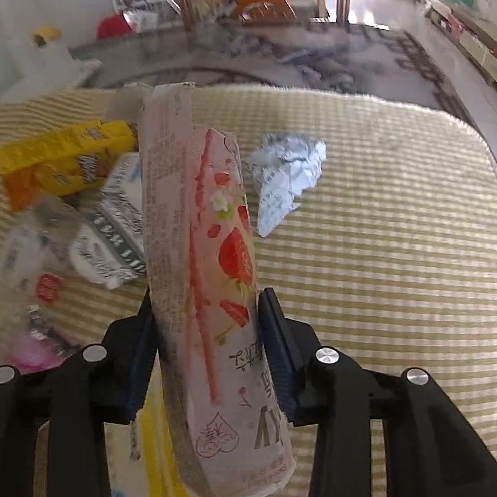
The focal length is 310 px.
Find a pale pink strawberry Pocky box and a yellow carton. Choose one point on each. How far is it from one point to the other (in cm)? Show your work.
Pale pink strawberry Pocky box: pixel (227, 421), depth ≈ 8.9 cm
Yellow carton: pixel (72, 158), depth ≈ 25.7 cm
Difference across the image ≈ 17.8 cm
Depth difference = 25.7 − 8.9 = 16.8 cm
Total distance = √(difference across the image² + depth difference²) = √(17.8² + 16.8²) = 24.5 cm
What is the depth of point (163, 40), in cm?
56.9
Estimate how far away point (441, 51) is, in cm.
192.0
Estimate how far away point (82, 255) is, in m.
0.21
